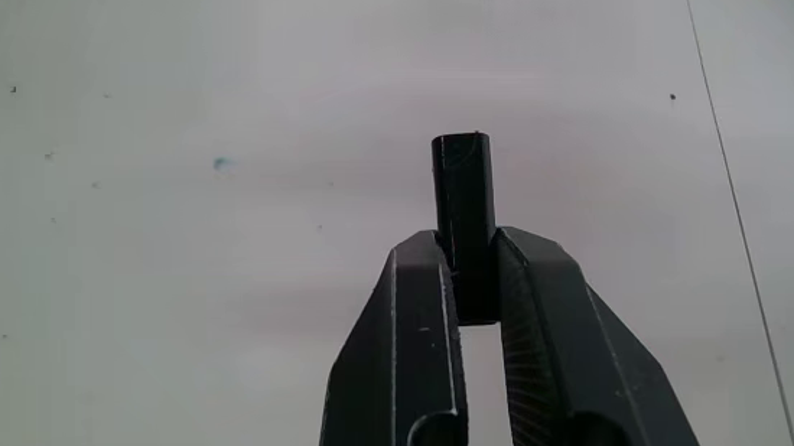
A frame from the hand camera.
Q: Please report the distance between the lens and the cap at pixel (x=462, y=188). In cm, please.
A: 9.9 cm.
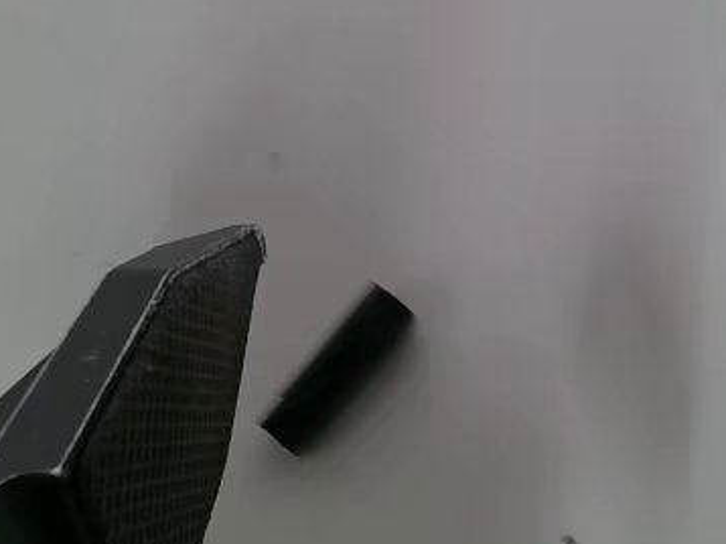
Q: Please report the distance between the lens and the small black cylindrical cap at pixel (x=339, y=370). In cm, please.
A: 14.2 cm.
